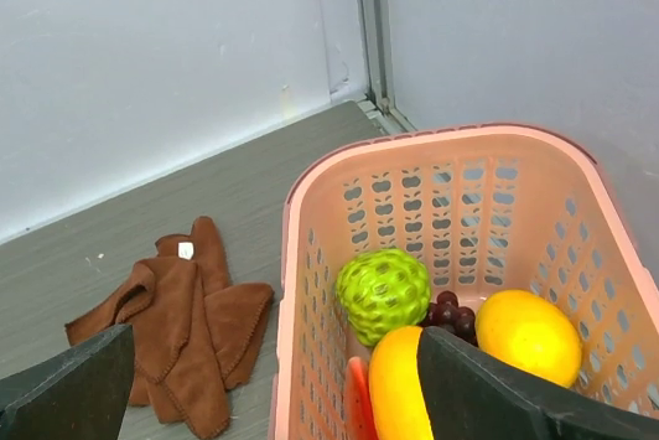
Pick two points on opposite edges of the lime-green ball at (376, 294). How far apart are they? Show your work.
Actual span ≈ 7.0 cm
Edge pixels: (346, 310), (426, 270)
Span in pixels = √((426 − 346)² + (310 − 270)²) = 89 px
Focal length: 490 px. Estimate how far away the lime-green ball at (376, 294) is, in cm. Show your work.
Distance from the camera = focal length × actual span / span in pixels = 490 × 7.0 / 89 = 38.5 cm
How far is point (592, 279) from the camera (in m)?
0.294
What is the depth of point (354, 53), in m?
0.678
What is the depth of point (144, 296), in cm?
47.5
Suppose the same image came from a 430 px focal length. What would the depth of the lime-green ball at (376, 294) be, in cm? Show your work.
Distance from the camera = focal length × actual span / span in pixels = 430 × 7.0 / 89 = 33.8 cm
